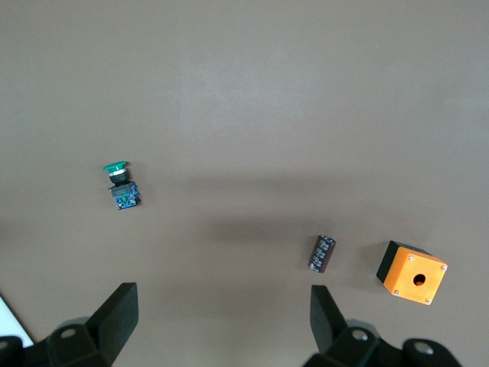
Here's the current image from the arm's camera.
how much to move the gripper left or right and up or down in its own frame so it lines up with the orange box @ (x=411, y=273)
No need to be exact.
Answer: Move the gripper 11 inches right and 5 inches down.
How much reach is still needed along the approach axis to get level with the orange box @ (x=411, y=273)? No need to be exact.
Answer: That'd be 12 inches.
